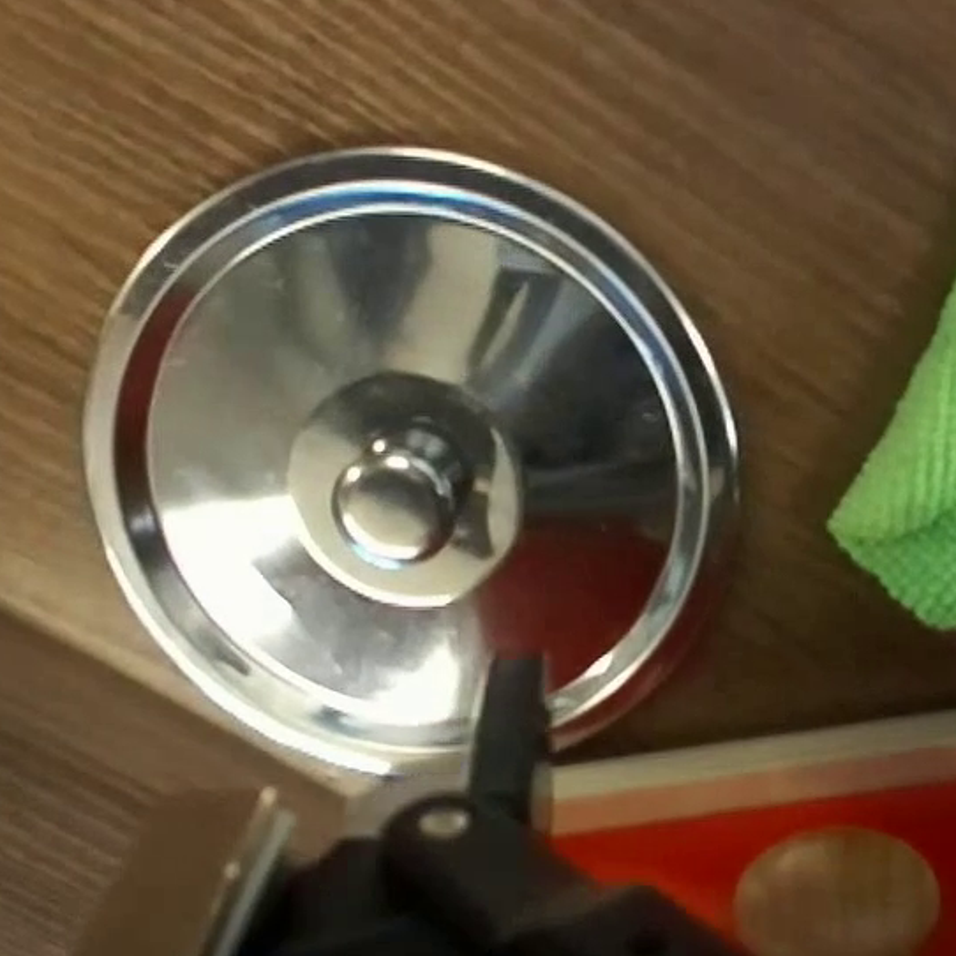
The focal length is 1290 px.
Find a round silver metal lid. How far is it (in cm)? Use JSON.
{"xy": [268, 455], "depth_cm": 19.7}
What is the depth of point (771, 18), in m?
0.172
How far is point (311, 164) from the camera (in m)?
0.182
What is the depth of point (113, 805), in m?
0.224
